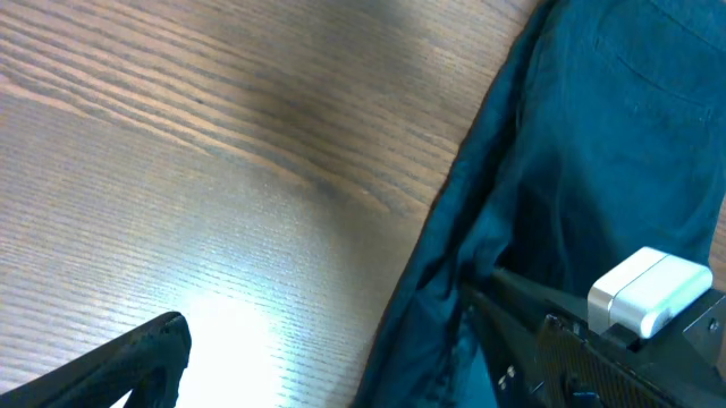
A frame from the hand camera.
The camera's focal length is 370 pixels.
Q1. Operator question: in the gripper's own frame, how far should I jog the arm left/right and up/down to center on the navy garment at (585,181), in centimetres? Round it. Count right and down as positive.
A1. [19, 5]

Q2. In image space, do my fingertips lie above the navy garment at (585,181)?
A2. no

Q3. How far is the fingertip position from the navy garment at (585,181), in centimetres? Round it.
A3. 30

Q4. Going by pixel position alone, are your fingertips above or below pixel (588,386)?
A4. above

